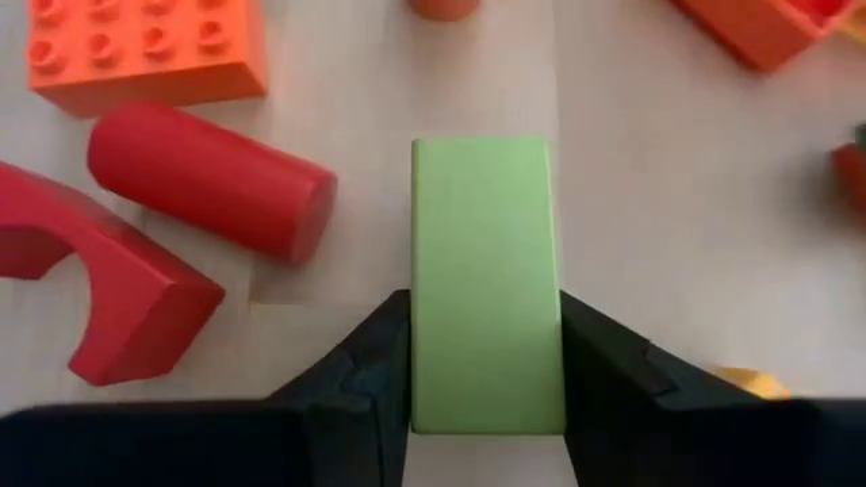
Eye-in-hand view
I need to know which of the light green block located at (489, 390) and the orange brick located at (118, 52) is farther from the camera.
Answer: the orange brick
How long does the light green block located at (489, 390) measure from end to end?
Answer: 6.0 centimetres end to end.
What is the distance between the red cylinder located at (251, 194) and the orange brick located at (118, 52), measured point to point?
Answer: Straight line: 6.4 centimetres.
